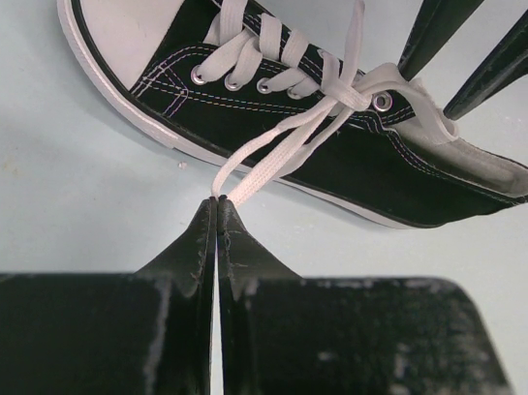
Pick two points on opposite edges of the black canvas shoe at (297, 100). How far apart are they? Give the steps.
Physical size ≈ 20.7 cm
Edges: (69, 42), (470, 145)
Size in the image = √((470 − 69)² + (145 − 42)²) = 414 px
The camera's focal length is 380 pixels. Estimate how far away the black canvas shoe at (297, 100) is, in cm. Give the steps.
Depth = focal length × physical size ÷ size in the image = 380 × 20.7 ÷ 414 = 19.0 cm
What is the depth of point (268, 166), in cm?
15.7
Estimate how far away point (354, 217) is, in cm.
24.4
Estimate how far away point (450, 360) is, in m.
0.030
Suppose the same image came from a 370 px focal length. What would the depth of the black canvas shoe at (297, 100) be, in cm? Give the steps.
Depth = focal length × physical size ÷ size in the image = 370 × 20.7 ÷ 414 = 18.5 cm
